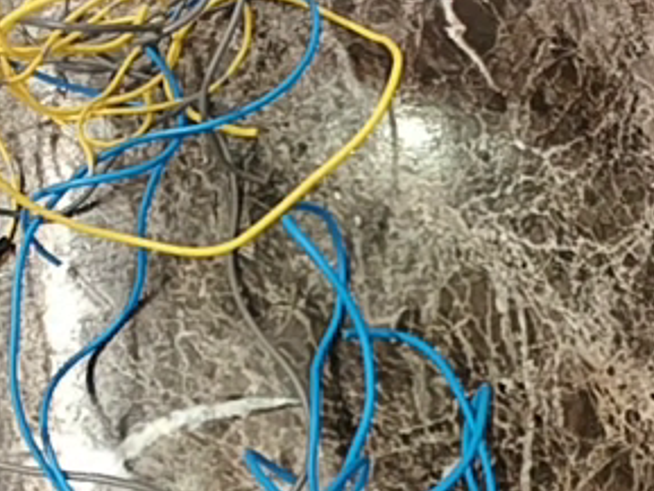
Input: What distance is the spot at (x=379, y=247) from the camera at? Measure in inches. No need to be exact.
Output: 7 in
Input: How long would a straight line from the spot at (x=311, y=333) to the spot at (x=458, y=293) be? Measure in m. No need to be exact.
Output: 0.04 m
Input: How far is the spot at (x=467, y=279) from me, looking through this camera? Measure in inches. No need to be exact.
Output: 7 in
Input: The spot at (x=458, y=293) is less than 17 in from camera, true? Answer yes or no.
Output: yes
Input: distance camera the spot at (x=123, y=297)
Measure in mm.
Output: 189 mm
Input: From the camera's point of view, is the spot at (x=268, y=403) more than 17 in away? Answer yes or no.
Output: no
